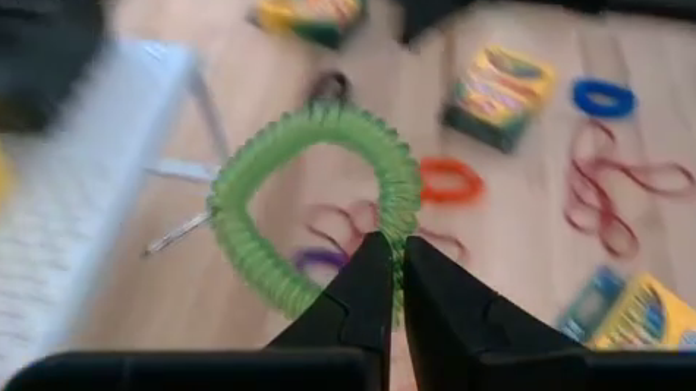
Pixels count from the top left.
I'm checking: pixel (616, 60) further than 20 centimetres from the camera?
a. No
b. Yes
b.

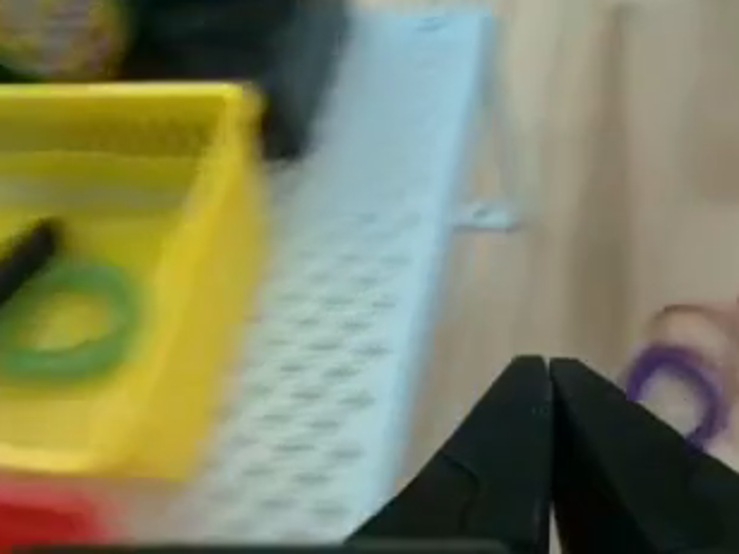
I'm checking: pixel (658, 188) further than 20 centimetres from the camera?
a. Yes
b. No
a.

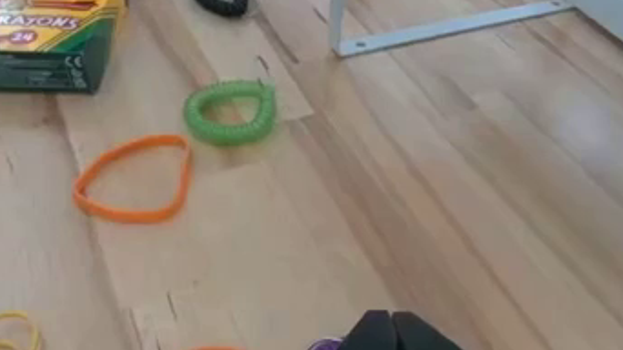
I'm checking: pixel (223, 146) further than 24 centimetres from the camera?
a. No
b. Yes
b.

